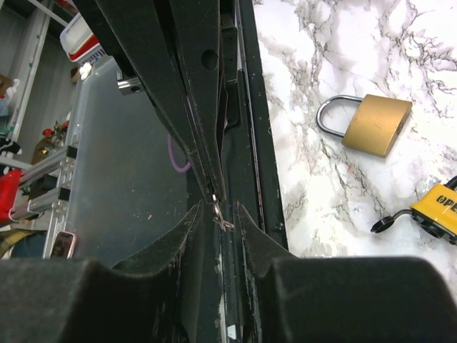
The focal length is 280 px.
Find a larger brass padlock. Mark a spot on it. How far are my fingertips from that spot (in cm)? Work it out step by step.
Where the fingertips would meet: pixel (218, 210), depth: about 14.9 cm
Larger brass padlock: pixel (378, 121), depth: about 30.5 cm
Ahead = object depth - fingertip depth = 30.5 - 14.9 = 15.6 cm
Right of the fingertips: about 16.9 cm
Down from the fingertips: about -7.7 cm
Distance = sqrt(ahead^2 + right^2 + down^2) = sqrt(15.6^2 + 16.9^2 + (-7.7)^2) = 24.3 cm
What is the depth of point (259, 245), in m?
0.089
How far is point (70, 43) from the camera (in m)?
1.809
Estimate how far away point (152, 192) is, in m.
0.513
